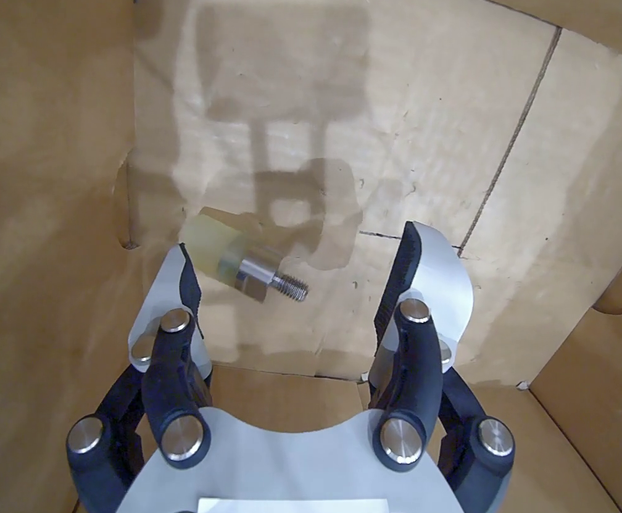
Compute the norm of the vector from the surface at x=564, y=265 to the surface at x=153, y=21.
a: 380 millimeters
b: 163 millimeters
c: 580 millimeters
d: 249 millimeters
d
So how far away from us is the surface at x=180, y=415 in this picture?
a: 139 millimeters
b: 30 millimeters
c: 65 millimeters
c
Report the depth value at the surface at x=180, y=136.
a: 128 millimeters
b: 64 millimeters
a
